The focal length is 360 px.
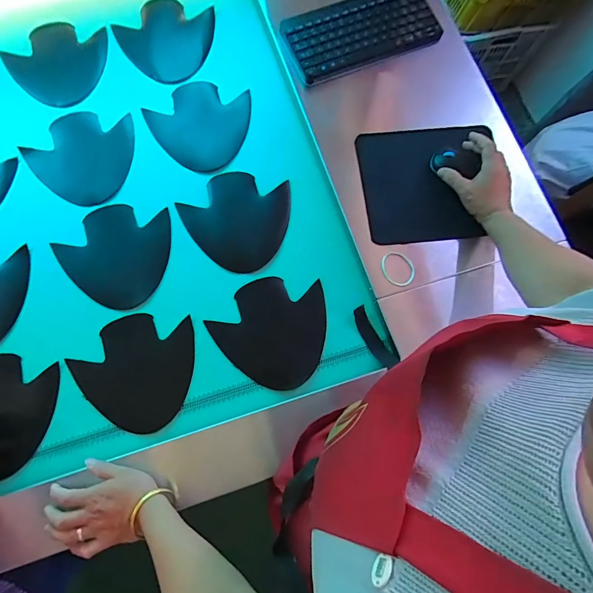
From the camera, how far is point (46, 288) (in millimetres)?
559

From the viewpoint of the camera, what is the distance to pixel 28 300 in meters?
0.553

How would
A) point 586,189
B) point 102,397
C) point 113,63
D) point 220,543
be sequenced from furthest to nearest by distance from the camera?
point 586,189, point 113,63, point 102,397, point 220,543

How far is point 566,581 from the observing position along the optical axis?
5.31 inches

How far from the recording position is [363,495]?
8.27 inches

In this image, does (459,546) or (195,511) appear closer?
(459,546)

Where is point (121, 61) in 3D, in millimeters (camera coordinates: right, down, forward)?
(-354, -465, 699)

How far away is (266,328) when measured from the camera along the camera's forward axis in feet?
1.932

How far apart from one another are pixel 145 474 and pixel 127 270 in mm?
325

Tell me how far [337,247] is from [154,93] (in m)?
0.465

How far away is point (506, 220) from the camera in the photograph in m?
0.602

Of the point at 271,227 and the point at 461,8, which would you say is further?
the point at 461,8

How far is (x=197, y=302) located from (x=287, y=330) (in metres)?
0.156

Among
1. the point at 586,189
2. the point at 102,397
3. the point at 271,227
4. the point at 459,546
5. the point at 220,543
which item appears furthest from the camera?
the point at 586,189

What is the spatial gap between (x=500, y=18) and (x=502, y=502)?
1.992 meters

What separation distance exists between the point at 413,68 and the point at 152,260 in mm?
629

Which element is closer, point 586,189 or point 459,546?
point 459,546

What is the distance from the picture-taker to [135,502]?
0.436m

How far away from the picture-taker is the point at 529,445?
0.186m

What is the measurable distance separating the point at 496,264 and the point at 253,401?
1.503 feet

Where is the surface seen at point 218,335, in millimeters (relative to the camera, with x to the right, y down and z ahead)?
(-131, 66, 569)

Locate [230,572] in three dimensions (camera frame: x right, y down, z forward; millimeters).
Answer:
(-69, 281, 340)

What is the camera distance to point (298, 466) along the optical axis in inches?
17.82
